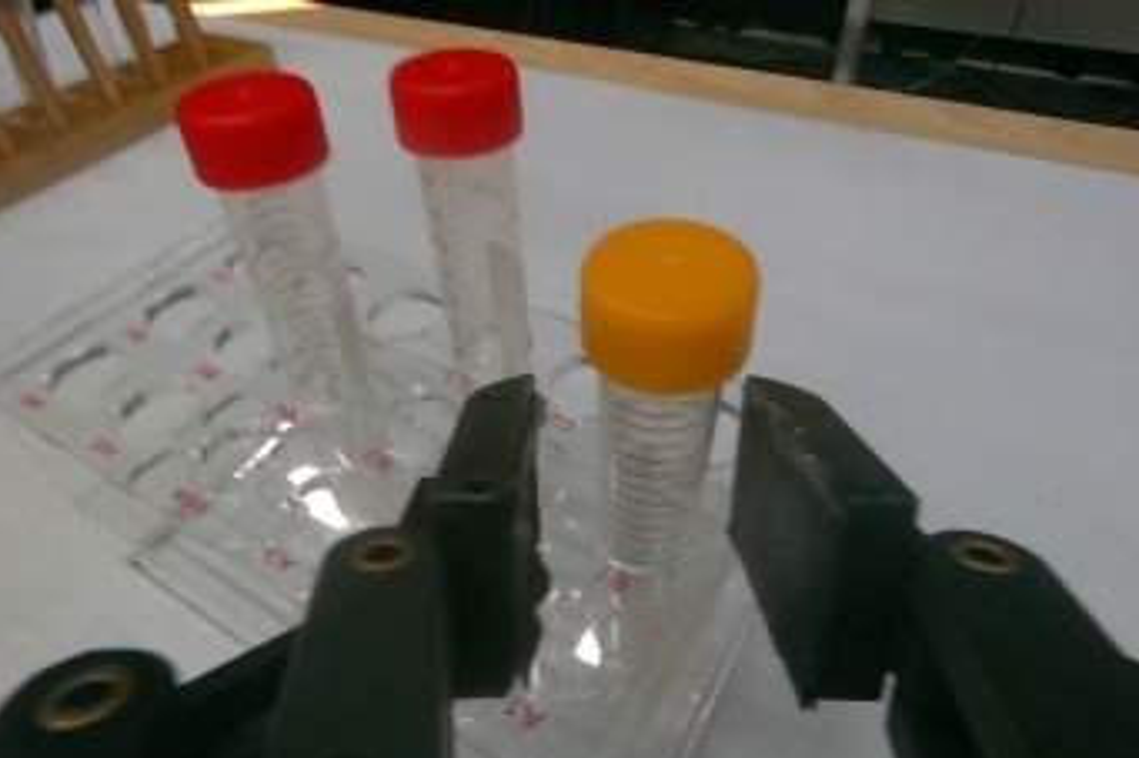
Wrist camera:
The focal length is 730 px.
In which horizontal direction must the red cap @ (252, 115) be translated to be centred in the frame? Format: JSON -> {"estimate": "right"}
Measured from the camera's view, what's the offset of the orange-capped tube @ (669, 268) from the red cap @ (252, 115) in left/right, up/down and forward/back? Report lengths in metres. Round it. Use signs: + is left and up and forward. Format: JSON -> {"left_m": -0.06, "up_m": -0.03, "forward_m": -0.02}
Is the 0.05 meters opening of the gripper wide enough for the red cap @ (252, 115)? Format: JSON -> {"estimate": true}
